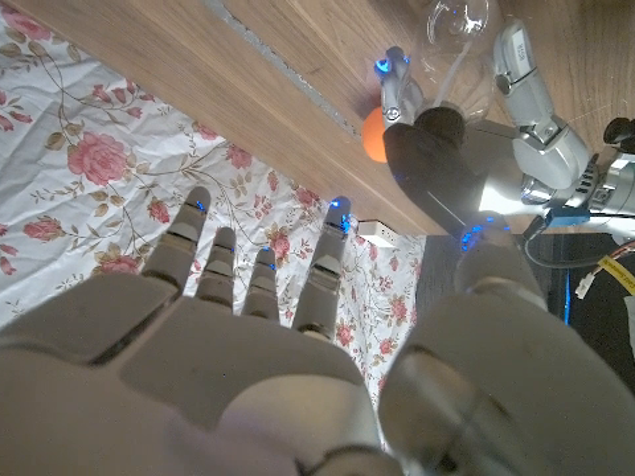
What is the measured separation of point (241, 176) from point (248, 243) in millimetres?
139

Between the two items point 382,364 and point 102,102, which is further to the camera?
point 382,364

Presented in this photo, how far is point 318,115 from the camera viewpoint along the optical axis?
496 mm

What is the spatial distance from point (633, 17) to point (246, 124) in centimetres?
49.3

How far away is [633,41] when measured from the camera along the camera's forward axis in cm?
31.1

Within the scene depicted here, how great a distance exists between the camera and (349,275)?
0.870m

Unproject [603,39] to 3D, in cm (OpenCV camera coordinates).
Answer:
(27.2, -17.5, 31.2)

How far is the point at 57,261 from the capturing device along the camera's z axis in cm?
41.9

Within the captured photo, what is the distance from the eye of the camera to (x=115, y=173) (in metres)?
0.478

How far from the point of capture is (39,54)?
41.1cm

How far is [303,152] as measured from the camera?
0.618 metres

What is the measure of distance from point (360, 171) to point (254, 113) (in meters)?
0.251

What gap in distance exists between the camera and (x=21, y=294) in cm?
38.7

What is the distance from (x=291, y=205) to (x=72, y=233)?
0.445 meters

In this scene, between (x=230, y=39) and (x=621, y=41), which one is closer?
(x=621, y=41)

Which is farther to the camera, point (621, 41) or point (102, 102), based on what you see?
point (102, 102)

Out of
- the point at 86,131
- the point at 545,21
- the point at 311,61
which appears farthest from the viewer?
the point at 86,131

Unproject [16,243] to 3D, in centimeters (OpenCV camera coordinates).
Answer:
(-42.5, 0.7, 38.5)

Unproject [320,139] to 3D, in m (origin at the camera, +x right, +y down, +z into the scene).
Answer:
(0.004, -0.170, 0.563)

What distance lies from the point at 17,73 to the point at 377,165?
59.4cm

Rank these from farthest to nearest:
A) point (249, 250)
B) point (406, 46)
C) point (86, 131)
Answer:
point (249, 250) > point (86, 131) > point (406, 46)

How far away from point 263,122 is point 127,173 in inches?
9.96

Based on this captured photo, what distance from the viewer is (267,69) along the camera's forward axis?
0.418 metres
